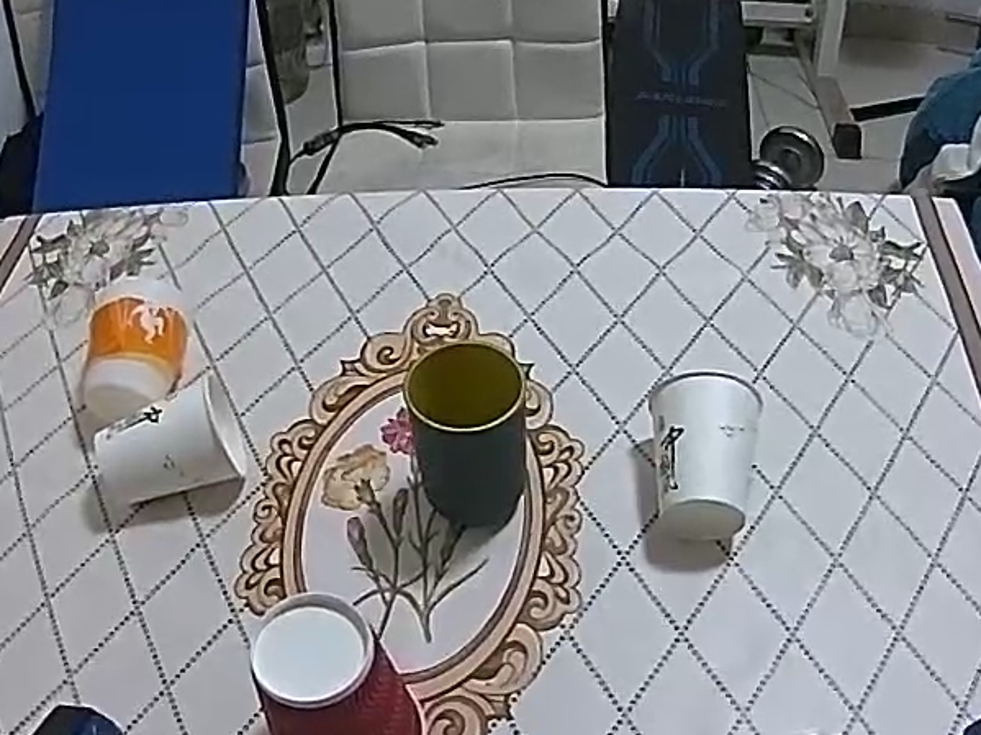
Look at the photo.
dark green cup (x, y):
(467, 436)
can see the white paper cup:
True.
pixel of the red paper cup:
(336, 703)
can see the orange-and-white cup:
True.
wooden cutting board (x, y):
No wooden cutting board in this image.
